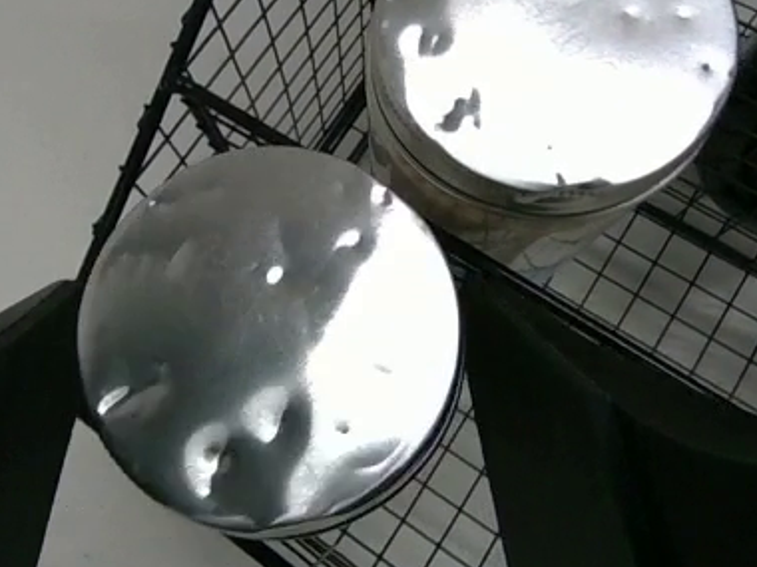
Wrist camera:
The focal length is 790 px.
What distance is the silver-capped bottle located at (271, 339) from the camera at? Around 10.7 cm
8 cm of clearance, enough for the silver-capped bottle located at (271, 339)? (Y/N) Y
